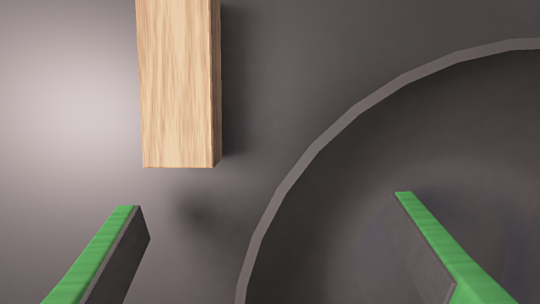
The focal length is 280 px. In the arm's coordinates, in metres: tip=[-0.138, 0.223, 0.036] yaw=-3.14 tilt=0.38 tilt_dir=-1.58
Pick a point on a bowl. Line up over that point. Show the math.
Bowl: at (425, 149)
Spot straight below the gripper: (265, 198)
Offset right in the picture ≈ 0.069 m
Offset up in the picture ≈ 0.021 m
Picture right, in the arm's axes = (cos(yaw), sin(yaw)) = (cos(-3.14), sin(-3.14)) = (-1.000, -0.002)
Picture up, in the arm's axes = (-sin(yaw), cos(yaw)) = (0.002, -1.000)
Move = offset right × picture right + offset up × picture up = 0.069 × (-1.000, -0.002) + 0.021 × (0.002, -1.000) = (-0.069, -0.021) m
Goal = tip + move = (-0.138, 0.223) + (-0.069, -0.021) = (-0.207, 0.202) m
Distance to move = √((-0.069)² + (-0.021)²) = 0.072 m
Lined up before moving (within 0.02 m)? 0.072 ≥ 0.02, so no
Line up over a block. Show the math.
Block: at (180, 83)
Spot straight below the gripper: (265, 198)
Offset right in the picture ≈ -0.029 m
Offset up in the picture ≈ 0.051 m
Picture right, in the arm's axes = (cos(yaw), sin(yaw)) = (cos(-3.14), sin(-3.14)) = (-1.000, -0.002)
Picture up, in the arm's axes = (-sin(yaw), cos(yaw)) = (0.002, -1.000)
Move = offset right × picture right + offset up × picture up = -0.029 × (-1.000, -0.002) + 0.051 × (0.002, -1.000) = (0.029, -0.051) m
Goal = tip + move = (-0.138, 0.223) + (0.029, -0.051) = (-0.109, 0.172) m
Distance to move = √(0.029² + (-0.051)²) = 0.059 m
Lined up before moving (within 0.02 m)? 0.059 ≥ 0.02, so no
